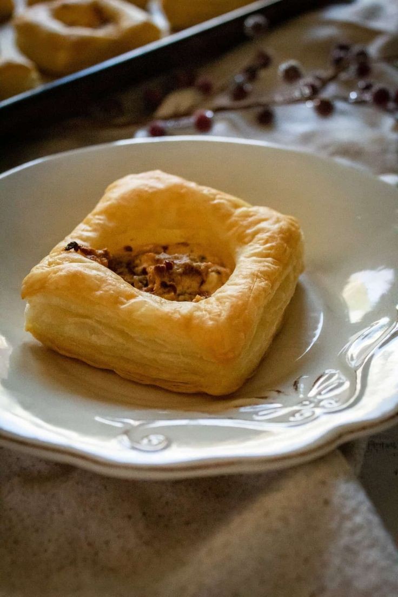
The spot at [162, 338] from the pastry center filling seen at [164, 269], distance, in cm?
3.7

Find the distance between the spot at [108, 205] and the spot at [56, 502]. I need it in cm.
12.2

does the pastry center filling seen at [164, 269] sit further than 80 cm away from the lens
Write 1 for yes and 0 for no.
0

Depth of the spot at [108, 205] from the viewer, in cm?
36.7

